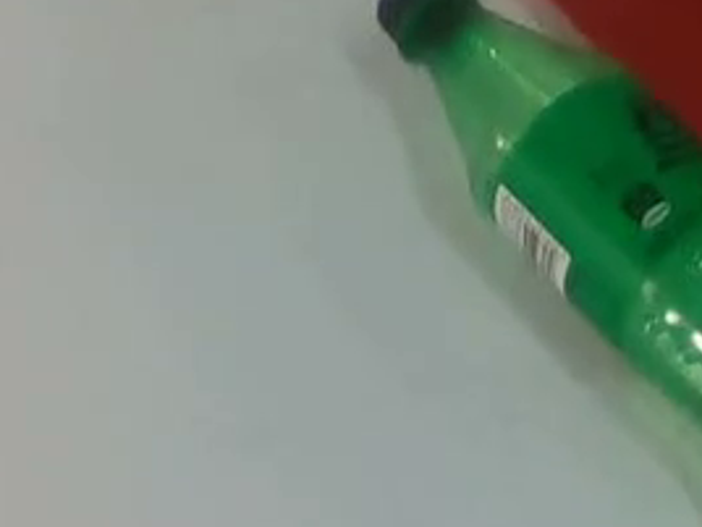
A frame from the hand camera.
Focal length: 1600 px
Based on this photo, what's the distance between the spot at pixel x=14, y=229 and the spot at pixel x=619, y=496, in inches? It comes to 8.0in.
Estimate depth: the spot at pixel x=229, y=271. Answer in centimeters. It's about 49.6cm away.
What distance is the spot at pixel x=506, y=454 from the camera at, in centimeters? Roughly 45.1cm.
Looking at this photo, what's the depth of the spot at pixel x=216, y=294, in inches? 19.3in from the camera.
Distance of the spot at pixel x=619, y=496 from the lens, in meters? Approximately 0.441m.
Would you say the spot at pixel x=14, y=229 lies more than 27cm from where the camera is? Yes.
